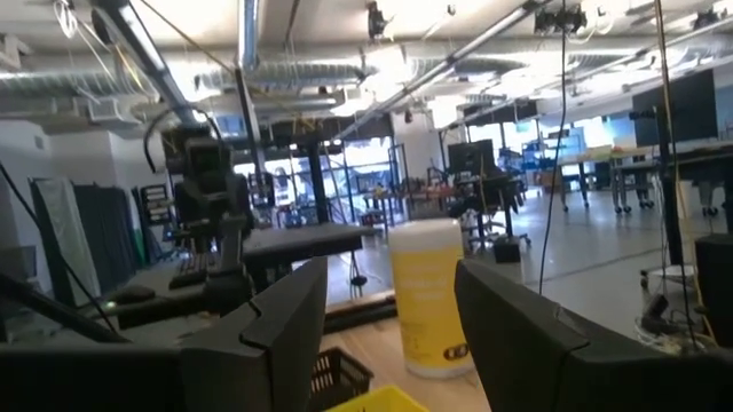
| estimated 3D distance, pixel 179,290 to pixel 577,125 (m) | 5.63 |
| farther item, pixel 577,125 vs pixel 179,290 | pixel 577,125 |
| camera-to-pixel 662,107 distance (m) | 2.35 |
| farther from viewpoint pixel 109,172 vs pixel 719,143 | pixel 109,172 |
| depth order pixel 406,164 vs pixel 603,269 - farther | pixel 406,164 |
